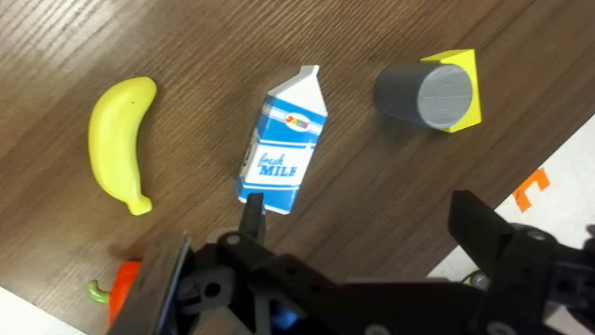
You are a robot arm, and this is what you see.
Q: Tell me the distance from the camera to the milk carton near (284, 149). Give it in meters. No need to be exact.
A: It's about 0.23 m away.
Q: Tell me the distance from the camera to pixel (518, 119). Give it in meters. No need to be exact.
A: 0.33 m, roughly.
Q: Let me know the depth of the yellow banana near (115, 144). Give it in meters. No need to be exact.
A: Around 0.23 m.
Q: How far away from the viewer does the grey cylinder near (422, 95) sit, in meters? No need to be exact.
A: Maybe 0.22 m.
